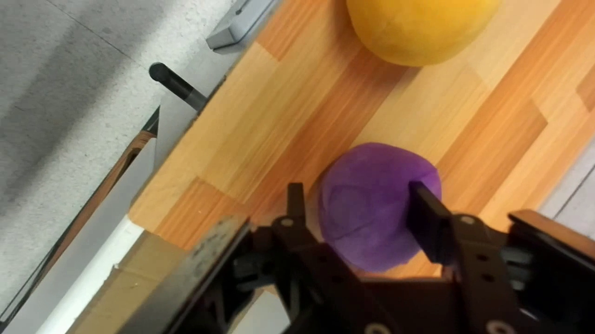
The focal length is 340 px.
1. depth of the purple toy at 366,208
16.1 cm
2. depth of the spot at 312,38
17.0 cm
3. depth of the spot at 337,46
17.5 cm
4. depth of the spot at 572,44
22.3 cm
